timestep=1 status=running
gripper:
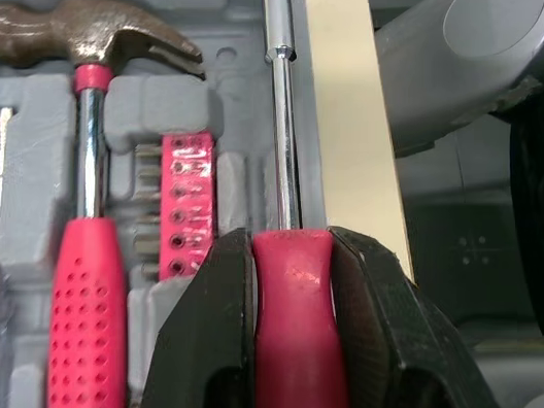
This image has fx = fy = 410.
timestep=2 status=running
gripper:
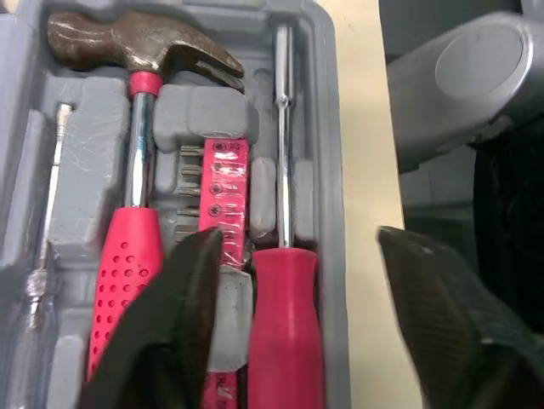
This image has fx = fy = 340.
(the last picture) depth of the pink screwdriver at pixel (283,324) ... 103 millimeters
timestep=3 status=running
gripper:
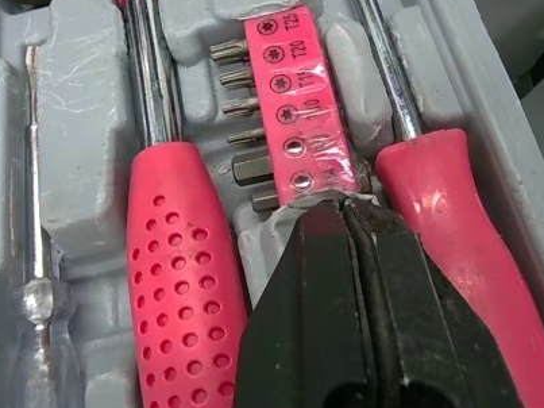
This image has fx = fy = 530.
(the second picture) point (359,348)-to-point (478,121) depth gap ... 110 millimeters
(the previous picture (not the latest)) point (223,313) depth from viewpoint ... 107 millimeters
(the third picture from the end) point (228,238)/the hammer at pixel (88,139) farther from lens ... the hammer at pixel (88,139)
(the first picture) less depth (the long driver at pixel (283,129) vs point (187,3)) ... the long driver at pixel (283,129)
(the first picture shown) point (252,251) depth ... 90 millimeters
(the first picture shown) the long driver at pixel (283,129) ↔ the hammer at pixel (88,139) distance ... 61 millimeters
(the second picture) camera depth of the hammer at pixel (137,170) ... 117 millimeters
